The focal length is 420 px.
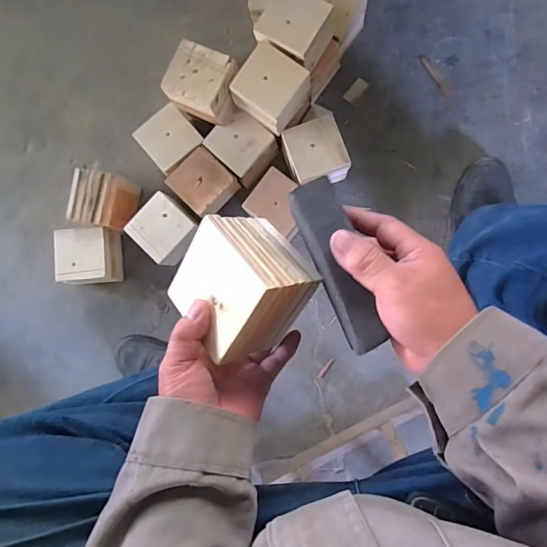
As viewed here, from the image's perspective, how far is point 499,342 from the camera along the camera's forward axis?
0.933 ft

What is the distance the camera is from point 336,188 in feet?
2.53

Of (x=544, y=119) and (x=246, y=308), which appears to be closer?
(x=246, y=308)

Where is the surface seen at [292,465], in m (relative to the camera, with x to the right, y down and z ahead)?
(0.034, 0.331, 0.725)

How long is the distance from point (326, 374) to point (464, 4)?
0.72 metres

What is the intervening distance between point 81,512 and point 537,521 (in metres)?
0.33

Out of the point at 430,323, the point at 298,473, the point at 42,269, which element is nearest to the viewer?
the point at 430,323

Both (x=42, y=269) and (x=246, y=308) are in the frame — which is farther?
(x=42, y=269)

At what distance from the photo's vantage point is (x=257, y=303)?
31.4 cm

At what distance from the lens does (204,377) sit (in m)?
0.35

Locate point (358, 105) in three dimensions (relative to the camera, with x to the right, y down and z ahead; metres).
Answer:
(0.158, -0.310, 0.775)

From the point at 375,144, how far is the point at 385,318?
53.4 cm

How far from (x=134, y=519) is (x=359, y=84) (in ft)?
2.45

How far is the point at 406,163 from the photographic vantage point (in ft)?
2.46

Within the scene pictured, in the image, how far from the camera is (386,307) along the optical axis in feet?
1.02

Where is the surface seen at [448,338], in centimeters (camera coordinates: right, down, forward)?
(12.3, 4.6, 29.0)

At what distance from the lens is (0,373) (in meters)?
0.85

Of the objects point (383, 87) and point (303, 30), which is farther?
point (383, 87)

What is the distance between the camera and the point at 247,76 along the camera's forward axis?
65.9 centimetres

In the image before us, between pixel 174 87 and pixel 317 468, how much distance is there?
68.3 centimetres

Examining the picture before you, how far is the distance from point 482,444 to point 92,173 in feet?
2.36

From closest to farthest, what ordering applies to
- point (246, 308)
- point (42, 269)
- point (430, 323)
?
point (430, 323) → point (246, 308) → point (42, 269)

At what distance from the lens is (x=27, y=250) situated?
872 millimetres
